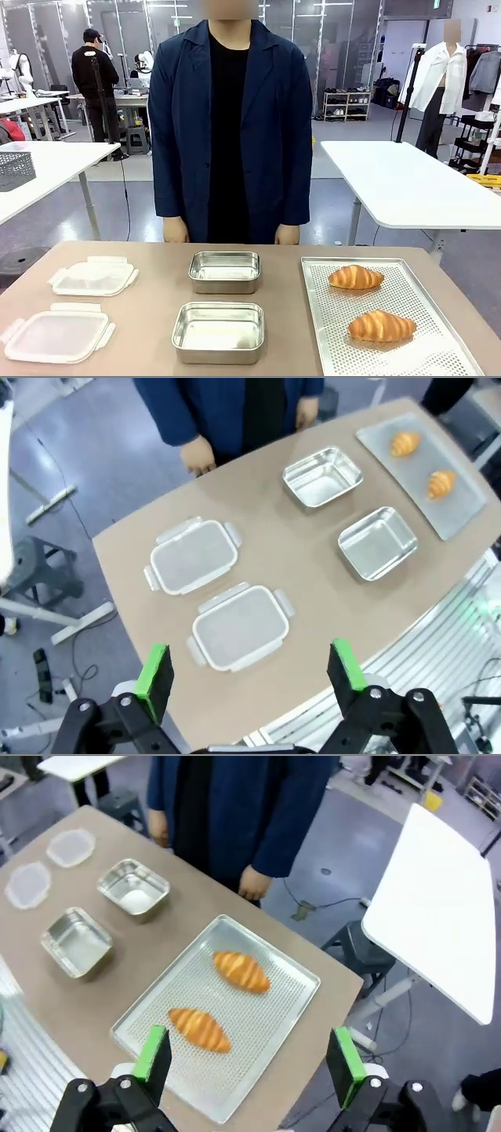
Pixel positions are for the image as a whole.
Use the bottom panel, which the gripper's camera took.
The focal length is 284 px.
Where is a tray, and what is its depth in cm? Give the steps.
Pixel: (275, 1026)
Endpoints: (160, 974), (273, 1055)
Apparent size = sqrt((273 - 160)^2 + (1055 - 974)^2) = 139 px
Physical size: about 31.1 cm
Distance from the camera = focal length * physical size / apparent size = 284 * 31.1 / 139 = 63.5 cm
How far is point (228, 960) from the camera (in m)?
0.628
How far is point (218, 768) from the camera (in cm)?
55.0
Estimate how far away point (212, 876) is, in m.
0.844
